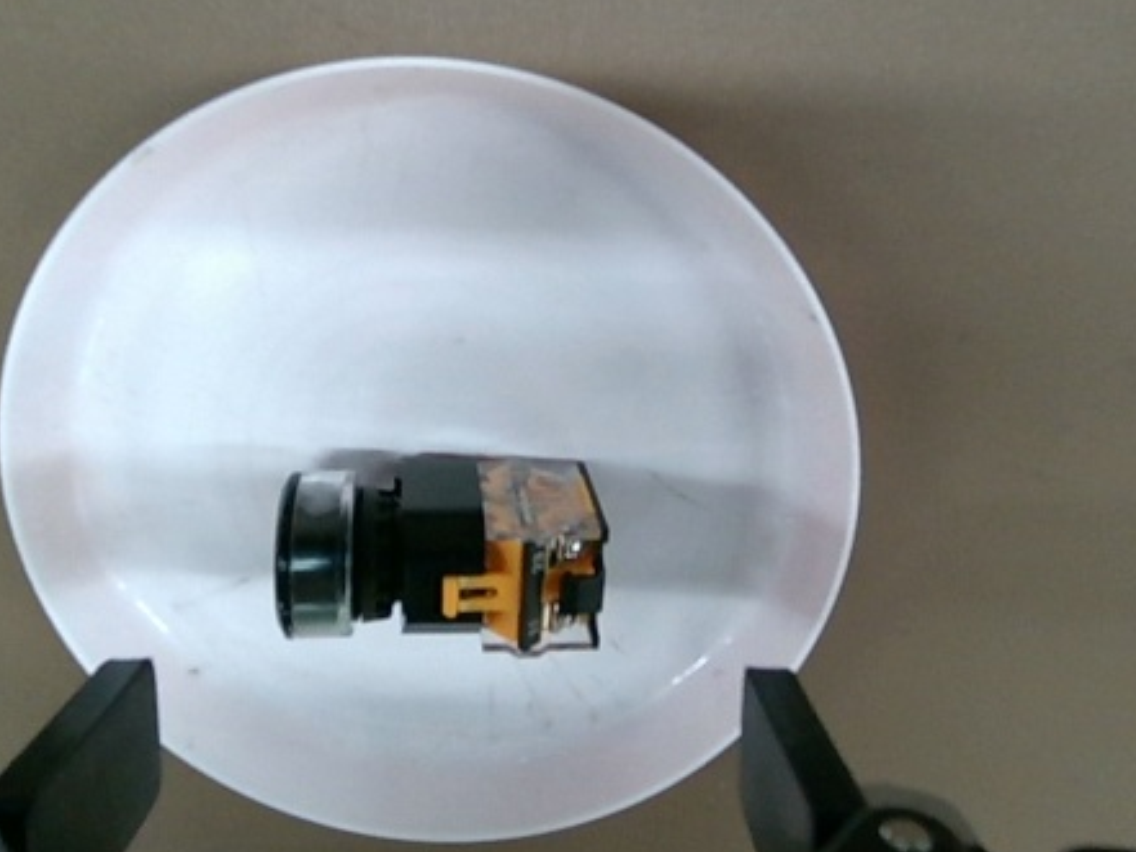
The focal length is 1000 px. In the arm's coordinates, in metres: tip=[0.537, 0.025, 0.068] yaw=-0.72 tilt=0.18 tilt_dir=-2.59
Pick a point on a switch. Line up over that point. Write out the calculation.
Switch: at (444, 552)
Going straight down, the gripper lands at: (477, 576)
Gap right in the image ≈ -0.007 m
Gap up in the image ≈ 0.005 m
Image right, in the arm's axes = (cos(yaw), sin(yaw)) = (cos(-0.72), sin(-0.72)) = (0.752, -0.659)
Image up, in the arm's axes = (-sin(yaw), cos(yaw)) = (0.659, 0.752)
Move = gap right · image right + gap up · image up = -0.007 · (0.752, -0.659) + 0.005 · (0.659, 0.752) = (-0.002, 0.008) m
New position = tip + move = (0.537, 0.025) + (-0.002, 0.008) = (0.535, 0.033) m
Length of the move = √((-0.002)² + 0.008²) = 0.008 m
Lined up already (within 0.02 m)? 0.008 < 0.02, so yes
